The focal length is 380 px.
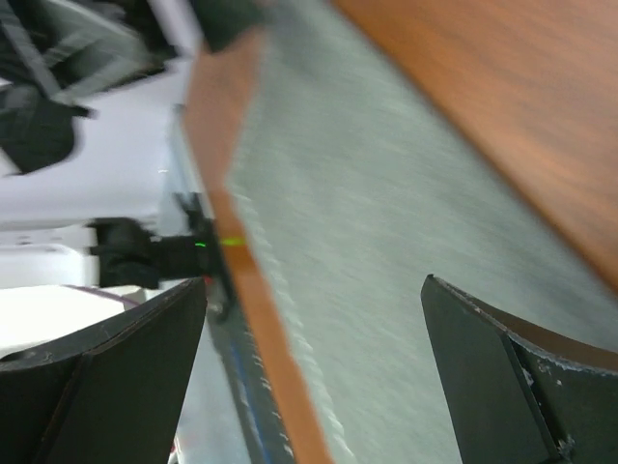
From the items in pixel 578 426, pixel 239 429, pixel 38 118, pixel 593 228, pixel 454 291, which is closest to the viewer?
pixel 578 426

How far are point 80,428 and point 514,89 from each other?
0.654 feet

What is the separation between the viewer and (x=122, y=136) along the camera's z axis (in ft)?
2.20

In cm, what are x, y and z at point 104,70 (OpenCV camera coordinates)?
(-12.0, -9.5, 21.2)

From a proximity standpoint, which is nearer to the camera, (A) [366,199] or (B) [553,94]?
(B) [553,94]

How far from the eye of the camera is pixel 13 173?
13.20 inches

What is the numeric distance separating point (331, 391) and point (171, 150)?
578 millimetres

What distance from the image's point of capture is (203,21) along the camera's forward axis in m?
0.28

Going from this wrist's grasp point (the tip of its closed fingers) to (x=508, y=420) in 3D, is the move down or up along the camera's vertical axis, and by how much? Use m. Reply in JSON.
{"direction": "down", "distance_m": 0.023}

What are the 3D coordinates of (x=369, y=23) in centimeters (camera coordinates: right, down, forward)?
(3.5, -14.2, 25.1)

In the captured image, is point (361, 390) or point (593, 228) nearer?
point (593, 228)

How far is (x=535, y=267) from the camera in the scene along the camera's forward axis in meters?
0.17

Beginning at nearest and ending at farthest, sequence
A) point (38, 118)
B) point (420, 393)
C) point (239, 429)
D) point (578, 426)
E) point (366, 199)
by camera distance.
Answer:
point (578, 426) < point (420, 393) < point (366, 199) < point (38, 118) < point (239, 429)

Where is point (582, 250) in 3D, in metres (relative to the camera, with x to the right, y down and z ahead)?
(0.109, 0.005, 0.153)

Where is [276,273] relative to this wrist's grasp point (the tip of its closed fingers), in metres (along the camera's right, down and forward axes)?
(-0.039, 0.017, 0.236)

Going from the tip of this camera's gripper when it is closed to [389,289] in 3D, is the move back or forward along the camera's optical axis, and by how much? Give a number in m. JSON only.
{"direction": "forward", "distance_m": 0.100}

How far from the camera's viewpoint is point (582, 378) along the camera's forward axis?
0.06 meters

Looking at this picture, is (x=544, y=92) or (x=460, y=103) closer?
(x=544, y=92)

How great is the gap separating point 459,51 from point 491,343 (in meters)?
0.16

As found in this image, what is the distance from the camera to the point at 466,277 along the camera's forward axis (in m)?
0.20

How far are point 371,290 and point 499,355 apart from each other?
177 millimetres

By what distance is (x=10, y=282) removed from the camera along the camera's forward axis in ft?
1.35

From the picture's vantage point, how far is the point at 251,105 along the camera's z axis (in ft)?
1.36

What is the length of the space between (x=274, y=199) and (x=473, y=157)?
0.733ft

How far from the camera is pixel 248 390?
459mm

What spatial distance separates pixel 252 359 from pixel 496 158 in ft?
1.19

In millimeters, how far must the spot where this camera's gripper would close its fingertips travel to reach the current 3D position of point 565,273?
107
